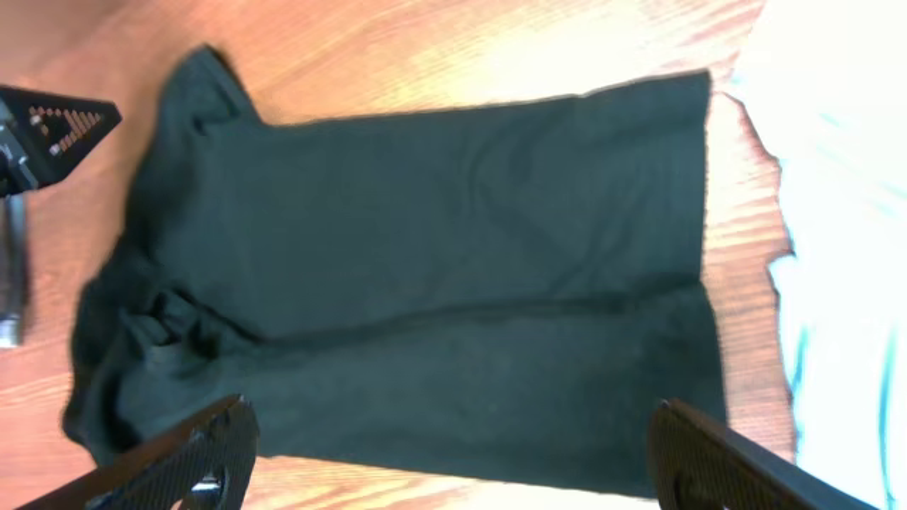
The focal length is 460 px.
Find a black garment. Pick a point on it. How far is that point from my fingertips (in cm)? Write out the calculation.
Where the fingertips would meet: pixel (448, 421), depth ≈ 9.5 cm
Black garment: pixel (414, 275), depth ≈ 38.1 cm
Ahead = object depth - fingertip depth = 38.1 - 9.5 = 28.6 cm
Right of the fingertips ≈ -2.9 cm
Down from the fingertips ≈ -1.6 cm
Straight-line distance = sqrt(ahead^2 + right^2 + down^2) = sqrt(28.6^2 + (-2.9)^2 + (-1.6)^2) = 28.8 cm
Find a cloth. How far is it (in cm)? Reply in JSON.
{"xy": [817, 84], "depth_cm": 27.1}
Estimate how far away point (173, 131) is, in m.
0.452
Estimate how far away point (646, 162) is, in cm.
31.6
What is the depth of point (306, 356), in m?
0.412
